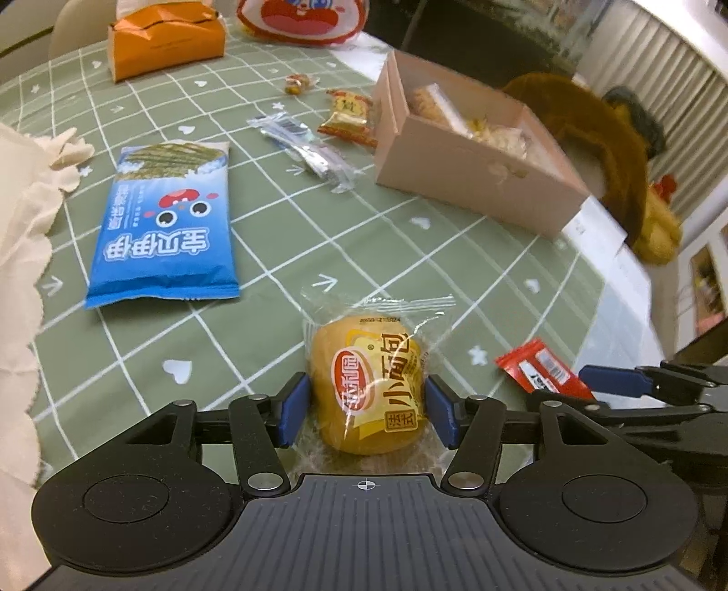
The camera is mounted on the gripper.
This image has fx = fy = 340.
Question: More than 420 millimetres between the camera and the blue snack bag @ (166, 227)? Answer yes or no.
Answer: No.

Question: Which object, the small orange packet @ (350, 116) or the wrapped yellow bun @ (370, 387), has more distance to the camera?
Answer: The small orange packet.

Question: What depth does the camera see the candy @ (298, 84) at?
Answer: 319 millimetres.

Question: What depth does the camera see pixel (368, 284) at?
Answer: 217 millimetres.

Question: Depth comparison between pixel (297, 80) and pixel (127, 117): which is farther?
Answer: Pixel (297, 80).

Question: Could you work out the distance between the small orange packet @ (350, 116) and the wrapped yellow bun @ (370, 387)?
Answer: 259 millimetres.

Question: At what distance from the camera does pixel (329, 392) appear?
Answer: 136 millimetres.

Question: Quick one: pixel (591, 238) or pixel (610, 71), which is farther out from the camera?
Answer: Pixel (610, 71).

